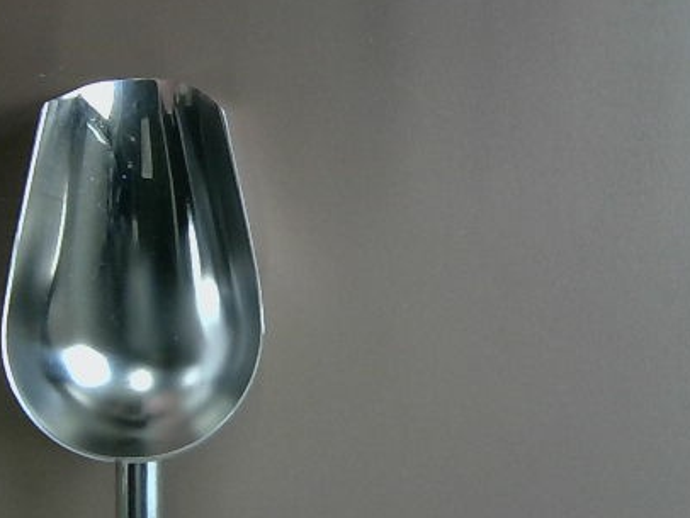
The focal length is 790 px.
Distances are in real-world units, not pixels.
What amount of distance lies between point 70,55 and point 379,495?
0.758ft

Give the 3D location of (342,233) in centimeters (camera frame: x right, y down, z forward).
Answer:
(-0.1, -1.1, 33.6)

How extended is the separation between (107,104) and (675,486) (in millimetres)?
301

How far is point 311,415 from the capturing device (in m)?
0.35

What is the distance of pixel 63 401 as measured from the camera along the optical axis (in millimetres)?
299

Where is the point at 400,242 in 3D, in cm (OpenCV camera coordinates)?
(2.4, -0.7, 33.8)

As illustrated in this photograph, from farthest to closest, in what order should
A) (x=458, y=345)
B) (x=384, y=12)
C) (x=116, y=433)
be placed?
(x=458, y=345)
(x=384, y=12)
(x=116, y=433)

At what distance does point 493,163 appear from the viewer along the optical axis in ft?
1.10

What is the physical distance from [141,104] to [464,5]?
138mm

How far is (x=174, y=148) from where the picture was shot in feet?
1.01

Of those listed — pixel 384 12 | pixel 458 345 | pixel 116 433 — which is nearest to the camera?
pixel 116 433

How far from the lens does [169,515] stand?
1.144 ft

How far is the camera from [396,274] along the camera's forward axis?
34.0 cm

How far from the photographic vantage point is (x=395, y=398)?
1.141 feet

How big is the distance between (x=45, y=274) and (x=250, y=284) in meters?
0.08

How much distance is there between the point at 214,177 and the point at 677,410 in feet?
0.76

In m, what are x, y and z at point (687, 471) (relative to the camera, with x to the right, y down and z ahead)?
(0.157, 0.097, 0.362)

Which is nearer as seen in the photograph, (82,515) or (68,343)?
(68,343)

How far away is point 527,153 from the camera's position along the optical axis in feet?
1.10

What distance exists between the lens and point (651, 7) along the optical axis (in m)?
0.33

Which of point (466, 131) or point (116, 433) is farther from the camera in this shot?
point (466, 131)

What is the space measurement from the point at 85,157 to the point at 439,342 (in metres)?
0.17

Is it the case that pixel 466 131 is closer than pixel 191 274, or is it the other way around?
pixel 191 274
